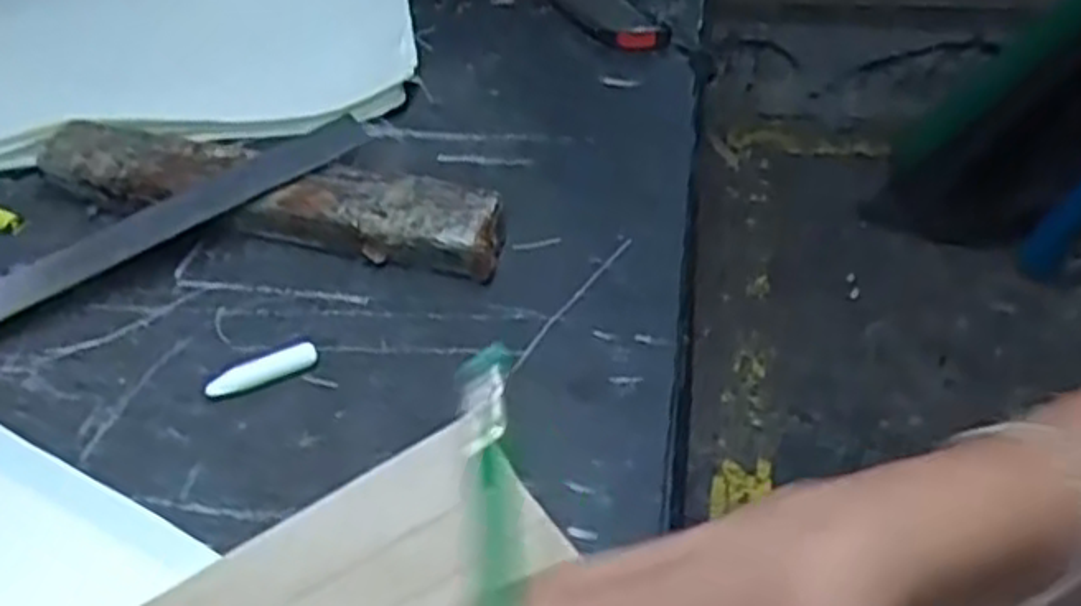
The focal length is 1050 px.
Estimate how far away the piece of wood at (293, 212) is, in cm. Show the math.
Opposite edges: (36, 158), (504, 237)
Real size ≈ 25.2 cm
Apparent size = √((504 - 36)² + (237 - 158)²) = 475 px
Depth = focal length · real size / apparent size = 1050 · 25.2 / 475 = 55.7 cm
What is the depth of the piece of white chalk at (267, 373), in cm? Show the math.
Opposite edges: (204, 391), (317, 351)
Real size ≈ 5.5 cm
Apparent size = √((317 - 204)² + (391 - 351)²) = 120 px
Depth = focal length · real size / apparent size = 1050 · 5.5 / 120 = 48.1 cm
